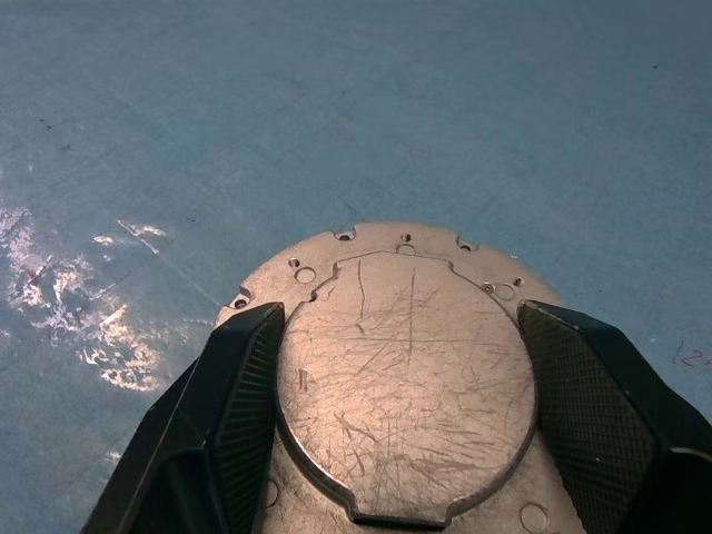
the lid at column 407, row 379–point column 319, row 457 distance: 2.3 cm.
farther from viewpoint point column 613, row 421 vs the lid at column 407, row 379: The lid at column 407, row 379.
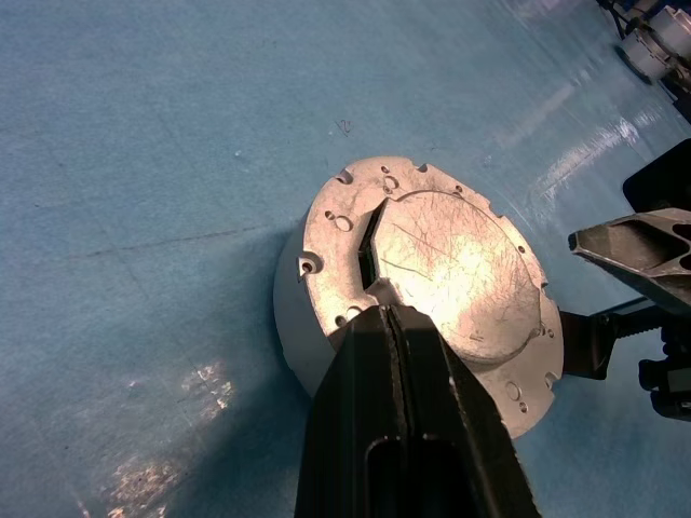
the silvery lid at column 447, row 270–point column 459, row 268 distance: 0.5 cm.
farther from viewpoint point column 463, row 45 vs point column 26, row 149: Point column 463, row 45.
